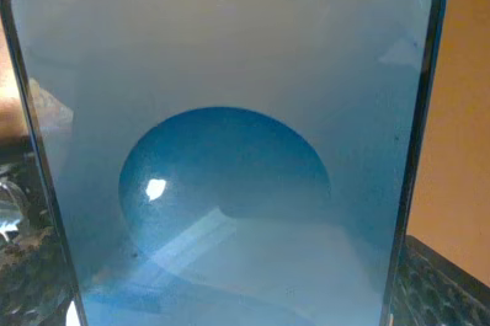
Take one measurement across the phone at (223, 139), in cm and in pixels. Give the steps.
Actual size ≈ 7.5 cm
Opposite edges: (33, 142), (421, 136)
Size in the image = √((421 - 33)² + (142 - 136)²) = 388 px
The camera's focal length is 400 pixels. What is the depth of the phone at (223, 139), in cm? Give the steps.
Depth = focal length · actual size / size in the image = 400 · 7.5 / 388 = 7.7 cm
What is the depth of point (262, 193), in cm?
8.1
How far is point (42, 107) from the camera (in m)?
0.076
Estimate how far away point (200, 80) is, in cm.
7.3
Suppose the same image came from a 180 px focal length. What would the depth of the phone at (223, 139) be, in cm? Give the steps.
Depth = focal length · actual size / size in the image = 180 · 7.5 / 388 = 3.5 cm
